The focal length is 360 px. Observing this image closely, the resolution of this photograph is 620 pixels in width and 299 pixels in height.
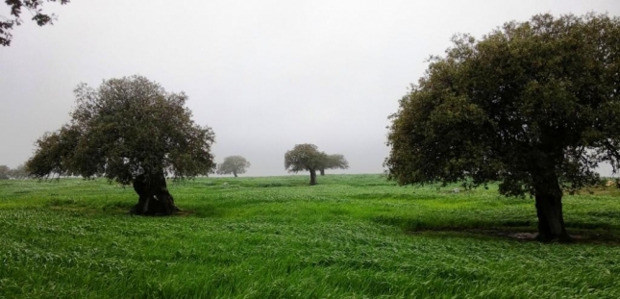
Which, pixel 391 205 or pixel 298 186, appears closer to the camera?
pixel 391 205

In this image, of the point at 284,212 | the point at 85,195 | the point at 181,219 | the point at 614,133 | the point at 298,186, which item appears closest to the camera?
the point at 614,133

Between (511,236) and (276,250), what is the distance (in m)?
16.9

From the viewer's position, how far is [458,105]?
1905 cm

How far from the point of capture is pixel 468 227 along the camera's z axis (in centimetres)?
2545

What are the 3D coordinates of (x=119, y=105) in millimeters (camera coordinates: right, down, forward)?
(-16445, -3820, 31000)

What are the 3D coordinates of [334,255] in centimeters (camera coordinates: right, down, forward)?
(88, 372, 1262)

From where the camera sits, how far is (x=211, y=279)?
28.7ft

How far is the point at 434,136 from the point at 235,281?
1456 centimetres

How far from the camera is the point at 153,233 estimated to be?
658 inches

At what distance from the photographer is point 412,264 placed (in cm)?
1141

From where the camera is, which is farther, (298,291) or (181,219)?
(181,219)

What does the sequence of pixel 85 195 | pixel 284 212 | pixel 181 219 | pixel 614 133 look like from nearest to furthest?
pixel 614 133 < pixel 181 219 < pixel 284 212 < pixel 85 195

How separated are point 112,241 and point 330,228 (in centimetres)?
1148

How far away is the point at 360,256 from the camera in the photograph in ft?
42.2

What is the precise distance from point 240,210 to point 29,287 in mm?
23987

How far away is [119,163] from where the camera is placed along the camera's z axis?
90.3 ft

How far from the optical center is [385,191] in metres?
51.6

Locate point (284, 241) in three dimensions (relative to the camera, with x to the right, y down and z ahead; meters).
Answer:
(-1.11, 3.93, 15.29)

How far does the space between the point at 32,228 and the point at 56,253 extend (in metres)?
7.46

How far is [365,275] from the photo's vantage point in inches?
388

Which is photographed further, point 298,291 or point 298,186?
point 298,186

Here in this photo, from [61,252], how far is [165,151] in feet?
64.7
